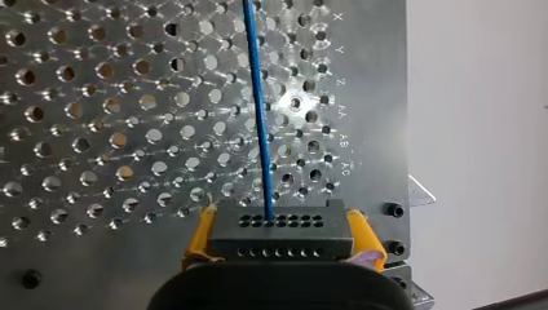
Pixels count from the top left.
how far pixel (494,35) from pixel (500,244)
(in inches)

7.3 in.

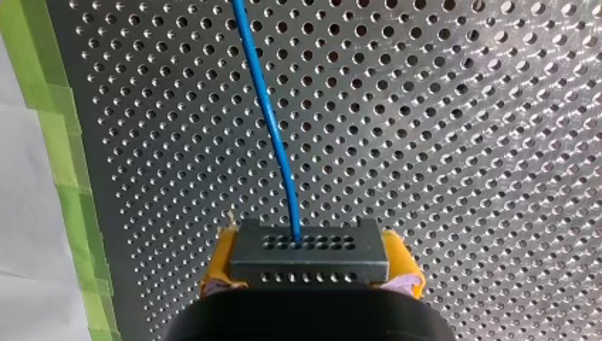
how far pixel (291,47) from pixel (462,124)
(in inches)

5.9 in.

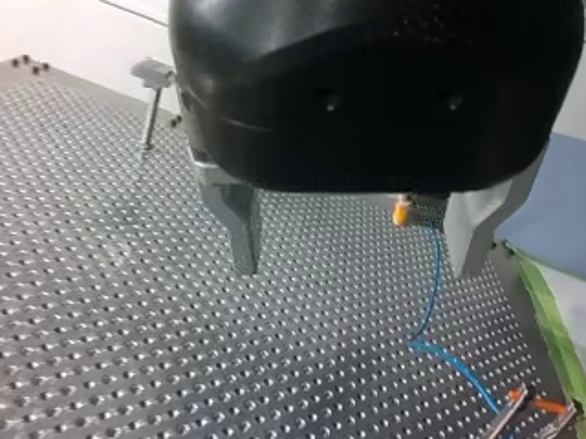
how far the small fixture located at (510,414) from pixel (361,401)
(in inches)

8.4 in.

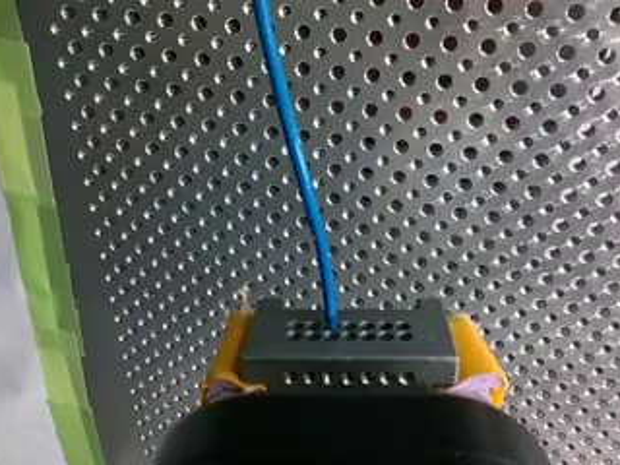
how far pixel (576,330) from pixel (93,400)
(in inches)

16.2 in.

